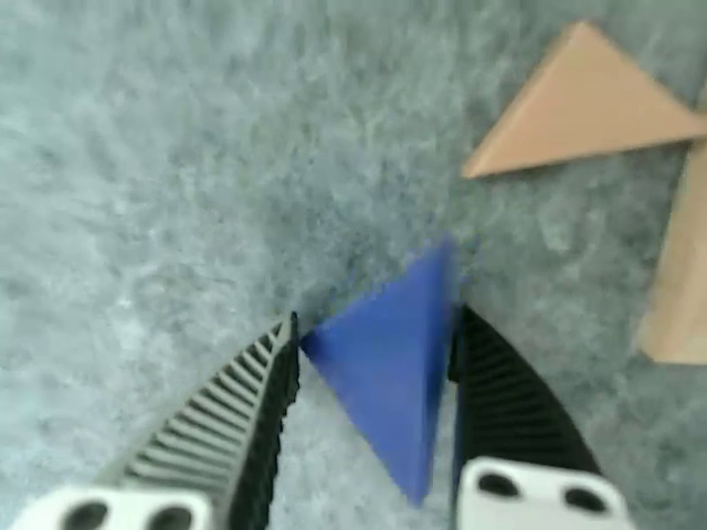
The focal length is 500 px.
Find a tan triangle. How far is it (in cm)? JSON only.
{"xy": [588, 104], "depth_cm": 9.7}
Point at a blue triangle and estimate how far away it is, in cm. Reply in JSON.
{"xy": [379, 353], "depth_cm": 11.2}
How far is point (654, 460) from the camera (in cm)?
14.1
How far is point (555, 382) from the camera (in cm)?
12.9
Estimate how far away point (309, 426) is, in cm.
13.7
